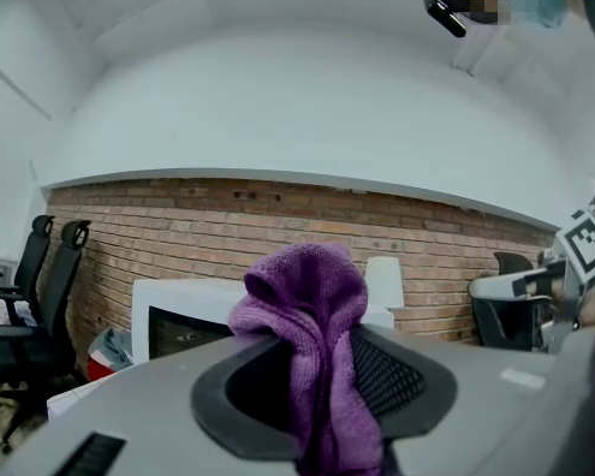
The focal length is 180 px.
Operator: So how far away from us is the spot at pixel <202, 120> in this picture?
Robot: Approximately 29.9 in
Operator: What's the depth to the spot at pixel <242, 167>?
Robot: Approximately 27.1 in
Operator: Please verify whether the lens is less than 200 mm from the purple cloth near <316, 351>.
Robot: Yes
